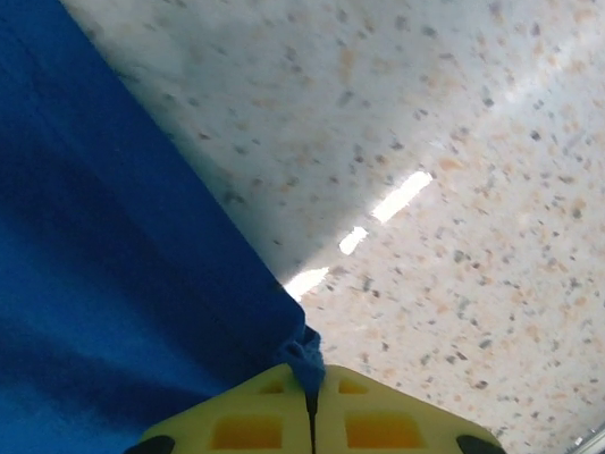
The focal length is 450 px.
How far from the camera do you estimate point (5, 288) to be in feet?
0.342

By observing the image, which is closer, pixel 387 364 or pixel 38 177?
pixel 38 177

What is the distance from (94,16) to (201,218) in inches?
1.93

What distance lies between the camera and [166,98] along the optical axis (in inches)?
3.98

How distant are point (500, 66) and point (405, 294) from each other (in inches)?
2.56

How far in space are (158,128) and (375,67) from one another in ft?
0.172

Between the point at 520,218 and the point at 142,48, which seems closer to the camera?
the point at 142,48

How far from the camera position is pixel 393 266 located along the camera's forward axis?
0.124 metres

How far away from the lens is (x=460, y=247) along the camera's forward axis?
125 mm

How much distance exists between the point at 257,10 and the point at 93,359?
0.306 feet

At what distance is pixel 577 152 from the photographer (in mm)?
120

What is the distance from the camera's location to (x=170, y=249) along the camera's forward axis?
0.356ft

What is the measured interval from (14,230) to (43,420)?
0.051 m

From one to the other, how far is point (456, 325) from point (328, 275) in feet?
0.146

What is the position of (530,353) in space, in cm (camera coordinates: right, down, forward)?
(7.4, 4.1, 14.1)

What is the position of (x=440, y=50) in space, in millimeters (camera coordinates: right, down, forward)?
(33, -42, 106)

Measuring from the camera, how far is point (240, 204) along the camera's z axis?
0.112 metres

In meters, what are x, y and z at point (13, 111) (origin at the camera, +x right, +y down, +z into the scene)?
(-0.062, -0.025, 0.095)

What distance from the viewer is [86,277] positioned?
10.7 centimetres

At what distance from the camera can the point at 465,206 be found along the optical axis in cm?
12.0
